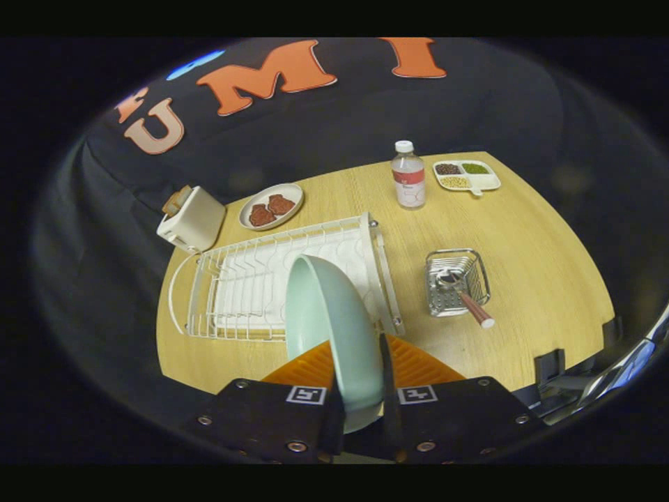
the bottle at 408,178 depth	37.7 cm
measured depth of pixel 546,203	35.2 cm
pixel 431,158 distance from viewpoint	54.2 cm
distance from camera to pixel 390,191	51.1 cm
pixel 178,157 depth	60.3 cm
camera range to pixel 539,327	23.8 cm
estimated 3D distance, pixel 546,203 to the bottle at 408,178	36.5 cm
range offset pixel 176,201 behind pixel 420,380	42.9 cm
